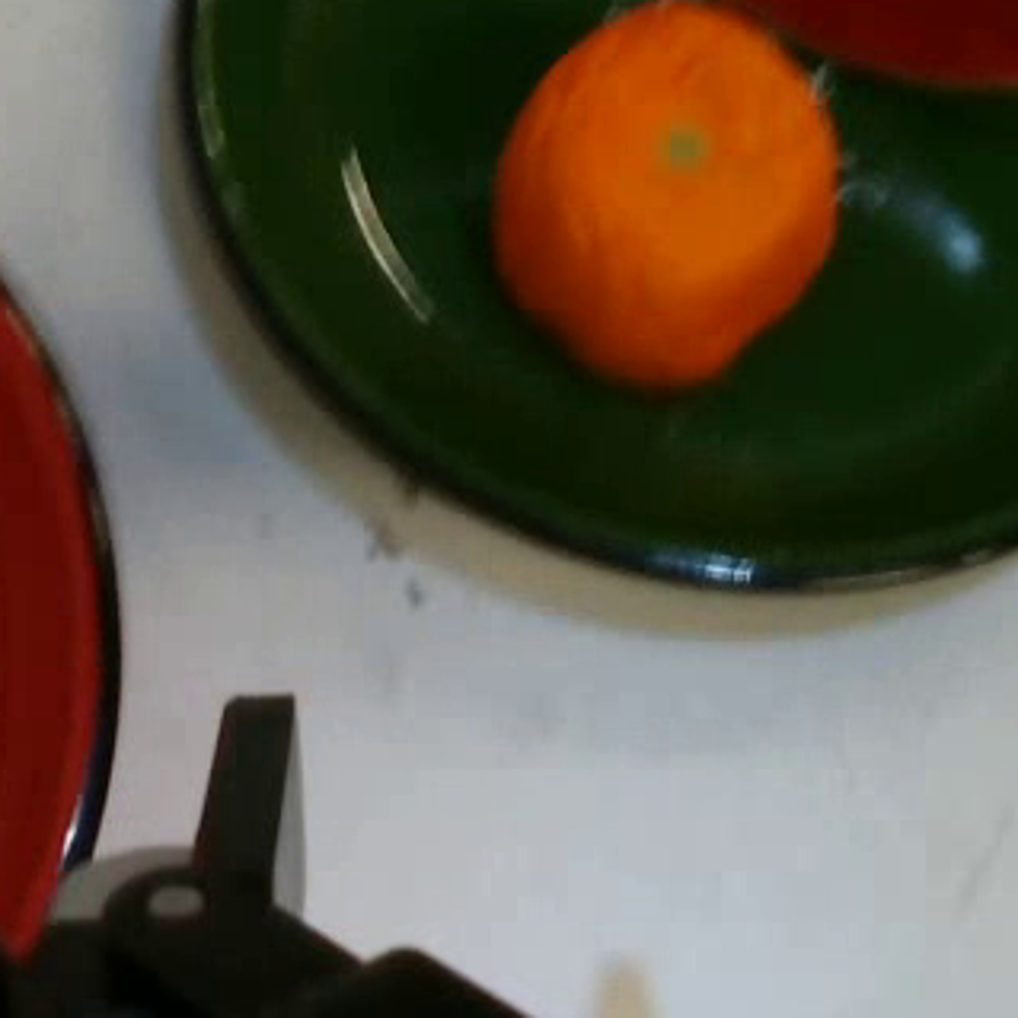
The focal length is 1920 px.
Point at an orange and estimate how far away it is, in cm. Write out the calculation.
Pixel: (665, 212)
Edge pixels: (541, 318), (794, 65)
Apparent size = sqrt((794 - 541)^2 + (318 - 65)^2) = 358 px
Physical size ≈ 6.6 cm
Distance = focal length * physical size / apparent size = 1920 * 6.6 / 358 = 35.4 cm
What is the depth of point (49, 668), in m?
0.337
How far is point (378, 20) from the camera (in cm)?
41.2
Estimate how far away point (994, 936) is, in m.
0.349
